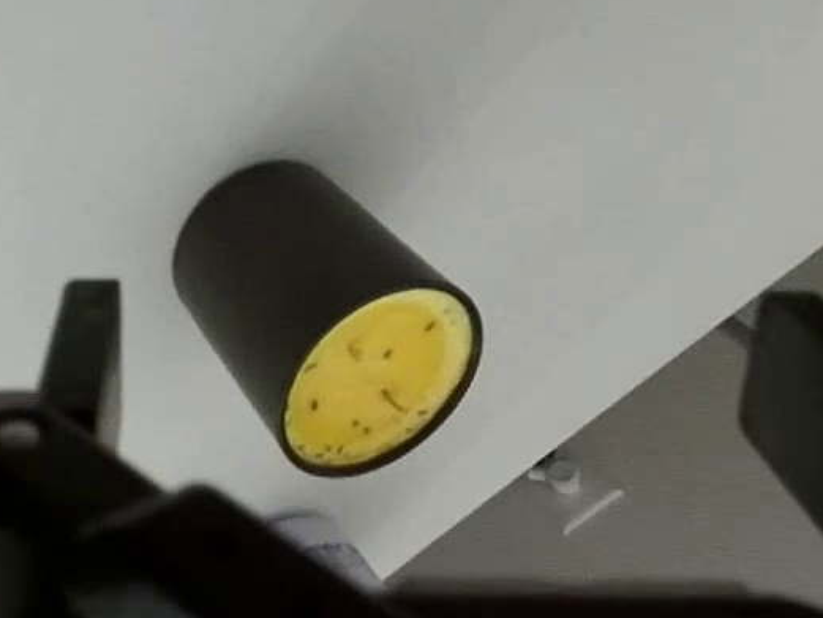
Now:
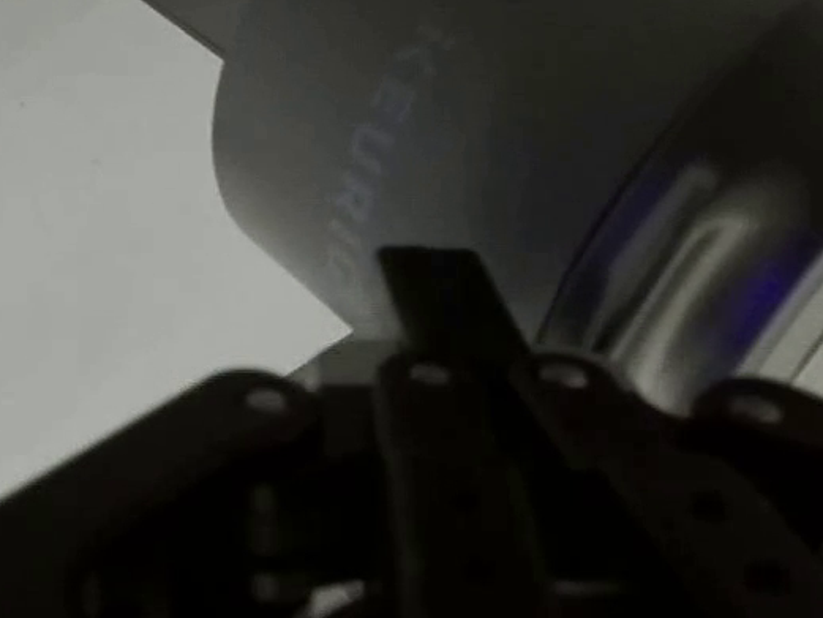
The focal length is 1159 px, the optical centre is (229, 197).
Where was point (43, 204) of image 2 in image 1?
[595, 119]
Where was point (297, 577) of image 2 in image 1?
on the gripper
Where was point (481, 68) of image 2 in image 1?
out of view
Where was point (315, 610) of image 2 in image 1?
on the gripper
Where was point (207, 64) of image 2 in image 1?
out of view
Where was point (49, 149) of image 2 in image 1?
[600, 70]
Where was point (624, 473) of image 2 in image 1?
on the gripper
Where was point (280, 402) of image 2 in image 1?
on the gripper
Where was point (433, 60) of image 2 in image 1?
out of view
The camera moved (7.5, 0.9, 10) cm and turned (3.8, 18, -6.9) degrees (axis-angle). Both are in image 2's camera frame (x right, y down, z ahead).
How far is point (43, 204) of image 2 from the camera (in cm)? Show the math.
Same point in image 1: (595, 119)
Lens distortion: small
Without the rotation = (595, 119) rotated by (-3.8, -18, 6.9) degrees = (222, 219)
Disparity in x = 222 - 43 = 179 px
Pixels from centre = 222 - 229 = -7 px
Depth = (focal length × move right - pixels from centre × move ahead) / disparity = (1159 × 7.5 - (-7) × 10) / 179 = (8692.5 - (-70)) / 179 = 8762.5 / 179 = 49.0 cm
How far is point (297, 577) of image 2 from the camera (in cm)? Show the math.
Same point in image 1: it moves with the camera, so can't triangulate
Estimated depth ≈ 12.4 cm
